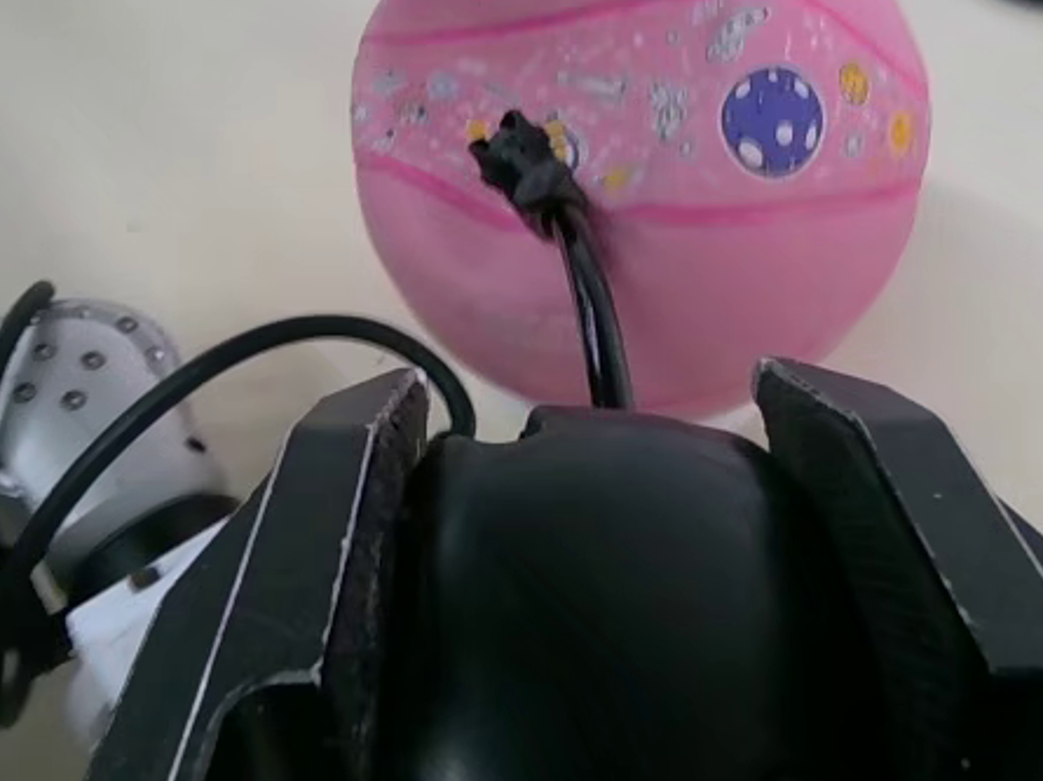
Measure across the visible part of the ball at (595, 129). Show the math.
Physical size ≈ 16.5 cm
Edge pixels: (353, 107), (925, 159)
Apparent size = √((925 - 353)² + (159 - 107)²) = 574 px
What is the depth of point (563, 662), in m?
0.066
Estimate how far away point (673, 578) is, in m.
0.069
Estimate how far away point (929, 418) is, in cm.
7.3
